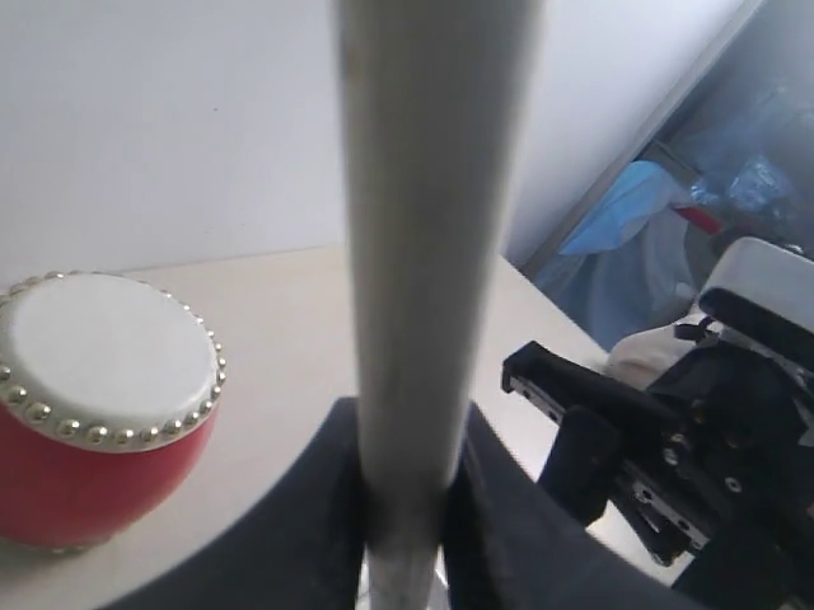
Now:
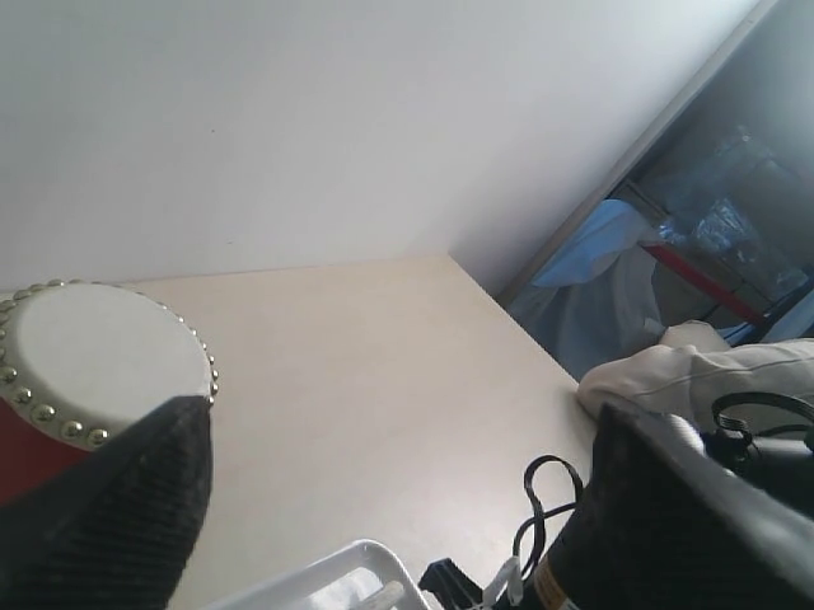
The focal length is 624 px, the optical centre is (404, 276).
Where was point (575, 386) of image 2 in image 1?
[605, 358]
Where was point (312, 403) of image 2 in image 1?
[331, 385]
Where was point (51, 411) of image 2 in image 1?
[46, 409]
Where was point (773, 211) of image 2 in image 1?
[811, 166]
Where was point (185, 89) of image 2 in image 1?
[179, 65]
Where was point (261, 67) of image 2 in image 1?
[258, 38]
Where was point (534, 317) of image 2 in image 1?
[563, 286]
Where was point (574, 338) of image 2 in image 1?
[604, 306]
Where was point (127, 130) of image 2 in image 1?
[122, 111]
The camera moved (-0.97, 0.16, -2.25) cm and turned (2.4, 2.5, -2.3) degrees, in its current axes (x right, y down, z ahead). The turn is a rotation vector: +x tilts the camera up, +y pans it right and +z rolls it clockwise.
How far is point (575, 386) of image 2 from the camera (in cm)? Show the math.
Match in image 1: (605, 358)
Lens distortion: small
Without the rotation = (605, 358) rotated by (-2.4, -2.5, 2.3) degrees = (573, 391)
Shift in y = 391 - 386 = 5 px, too small to triangulate
Depth by eye ≈ 101.4 cm
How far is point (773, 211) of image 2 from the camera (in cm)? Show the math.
Match in image 1: (811, 166)
Lens distortion: small
Without the rotation = (811, 166) rotated by (-2.4, -2.5, 2.3) degrees = (774, 211)
Shift in x = 774 - 773 = 1 px, too small to triangulate
Depth by eye ≈ 346.8 cm
